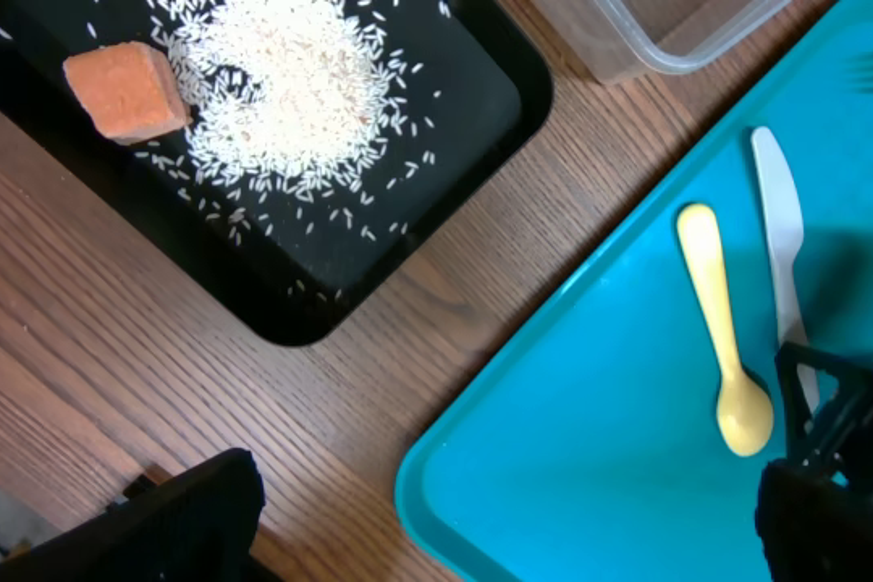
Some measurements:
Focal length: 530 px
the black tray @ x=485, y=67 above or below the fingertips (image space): Above
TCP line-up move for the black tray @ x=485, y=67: Left: 1.3 centimetres and up: 5.8 centimetres
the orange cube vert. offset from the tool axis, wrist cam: Up: 5.7 centimetres
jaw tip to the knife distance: 26.6 centimetres
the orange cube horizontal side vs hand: Left
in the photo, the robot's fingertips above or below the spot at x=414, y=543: Above
